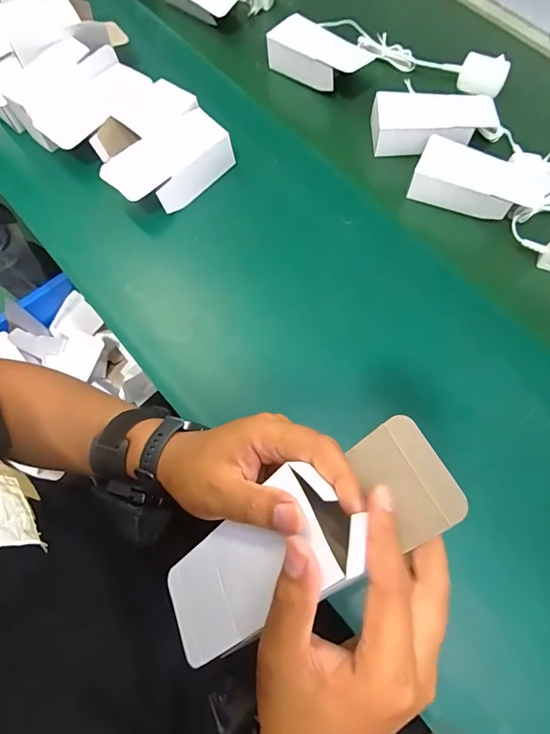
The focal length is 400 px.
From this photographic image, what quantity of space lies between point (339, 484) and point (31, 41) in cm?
65.7

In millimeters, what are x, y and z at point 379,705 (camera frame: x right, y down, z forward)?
(47, 151, 174)

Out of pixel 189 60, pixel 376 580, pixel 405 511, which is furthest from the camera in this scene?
pixel 189 60

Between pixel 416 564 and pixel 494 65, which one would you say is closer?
pixel 416 564

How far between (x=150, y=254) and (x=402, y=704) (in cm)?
47.1

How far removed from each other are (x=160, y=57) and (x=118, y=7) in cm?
9.4

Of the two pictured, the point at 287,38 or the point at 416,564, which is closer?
the point at 416,564

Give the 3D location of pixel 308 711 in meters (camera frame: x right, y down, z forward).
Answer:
(0.016, 0.164, 0.186)

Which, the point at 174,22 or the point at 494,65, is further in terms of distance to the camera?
the point at 174,22

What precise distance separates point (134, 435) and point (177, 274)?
0.803 feet

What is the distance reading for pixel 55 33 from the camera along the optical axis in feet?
1.72

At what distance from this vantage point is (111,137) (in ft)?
1.71

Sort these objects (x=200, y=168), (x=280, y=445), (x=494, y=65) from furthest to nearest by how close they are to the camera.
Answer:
1. (x=494, y=65)
2. (x=200, y=168)
3. (x=280, y=445)

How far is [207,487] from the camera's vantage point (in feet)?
0.78

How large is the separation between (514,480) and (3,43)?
0.82 m

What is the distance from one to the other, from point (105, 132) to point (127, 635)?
54.3cm

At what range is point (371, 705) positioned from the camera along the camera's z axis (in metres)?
0.18

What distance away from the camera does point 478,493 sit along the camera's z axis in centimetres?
39.3

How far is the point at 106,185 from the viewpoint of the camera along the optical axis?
530 mm

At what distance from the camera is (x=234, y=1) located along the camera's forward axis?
2.085 ft

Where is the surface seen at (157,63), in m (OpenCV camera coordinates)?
(-0.186, -0.483, 0.663)

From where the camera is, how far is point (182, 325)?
1.530 feet

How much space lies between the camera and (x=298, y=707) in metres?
0.19
